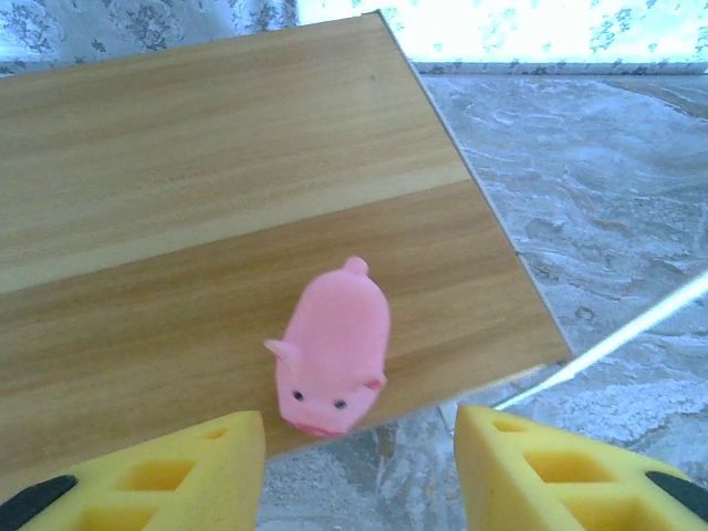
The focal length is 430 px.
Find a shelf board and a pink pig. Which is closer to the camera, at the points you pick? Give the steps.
Shelf board: pixel (221, 166), depth ≈ 17.8 cm
Pink pig: pixel (332, 354), depth ≈ 11.4 cm
Compare the depths: 11.4 < 17.8
Answer: pink pig
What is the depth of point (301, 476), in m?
0.268
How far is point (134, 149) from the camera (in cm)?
18.2
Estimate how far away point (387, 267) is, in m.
0.157
